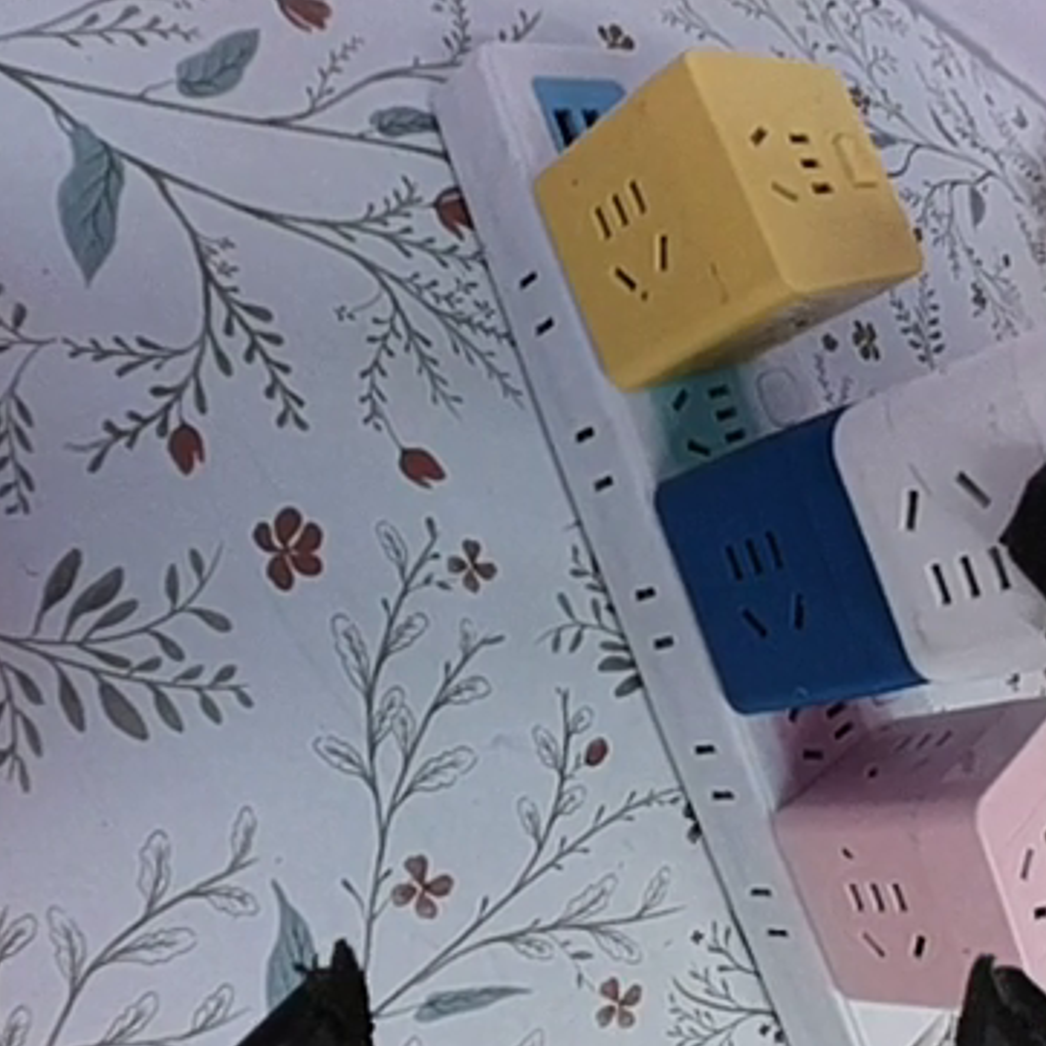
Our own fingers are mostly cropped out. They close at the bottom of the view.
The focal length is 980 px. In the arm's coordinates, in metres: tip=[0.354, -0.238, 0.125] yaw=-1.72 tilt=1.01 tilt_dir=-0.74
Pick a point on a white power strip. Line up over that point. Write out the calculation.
White power strip: at (611, 437)
Spot straight below the gripper: (281, 924)
Offset right in the image: about 0.062 m
Offset up in the image: about 0.115 m
Image right, in the arm's axes = (cos(yaw), sin(yaw)) = (cos(-1.72), sin(-1.72)) = (-0.149, -0.989)
Image up, in the arm's axes = (-sin(yaw), cos(yaw)) = (0.989, -0.149)
Move = offset right * image right + offset up * image up = 0.062 * (-0.149, -0.989) + 0.115 * (0.989, -0.149) = (0.104, -0.078) m
New position = tip + move = (0.354, -0.238) + (0.104, -0.078) = (0.458, -0.316) m
Distance to move = sqrt(0.104^2 + (-0.078)^2) = 0.130 m
Lined up before the move (within 0.02 m)? 0.130 >= 0.02, so no
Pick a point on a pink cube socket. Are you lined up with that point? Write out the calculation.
Pink cube socket: at (952, 842)
Spot straight below the gripper: (281, 924)
Offset right in the image: about 0.108 m
Offset up in the image: about 0.019 m
Image right, in the arm's axes = (cos(yaw), sin(yaw)) = (cos(-1.72), sin(-1.72)) = (-0.149, -0.989)
Image up, in the arm's axes = (-sin(yaw), cos(yaw)) = (0.989, -0.149)
Move = offset right * image right + offset up * image up = 0.108 * (-0.149, -0.989) + 0.019 * (0.989, -0.149) = (0.003, -0.110) m
New position = tip + move = (0.354, -0.238) + (0.003, -0.110) = (0.357, -0.348) m
Distance to move = sqrt(0.003^2 + (-0.110)^2) = 0.110 m
Lined up (within 0.02 m)? 0.110 >= 0.02, so no
